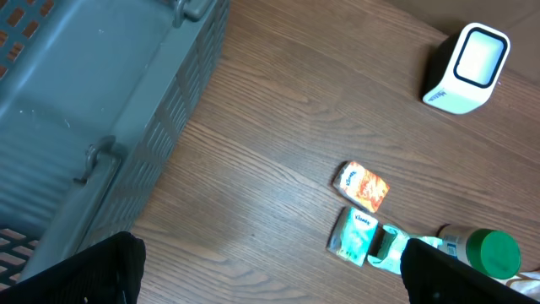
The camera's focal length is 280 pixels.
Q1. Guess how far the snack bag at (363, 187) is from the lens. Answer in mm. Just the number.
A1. 422

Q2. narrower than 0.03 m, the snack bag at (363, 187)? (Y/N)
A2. N.

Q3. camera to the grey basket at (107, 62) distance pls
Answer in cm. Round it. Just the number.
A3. 39

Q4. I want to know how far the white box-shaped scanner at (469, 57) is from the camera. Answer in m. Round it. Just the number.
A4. 0.44

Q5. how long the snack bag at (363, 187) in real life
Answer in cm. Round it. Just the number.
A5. 8

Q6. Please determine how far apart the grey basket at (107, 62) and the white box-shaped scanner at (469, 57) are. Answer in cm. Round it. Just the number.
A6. 56

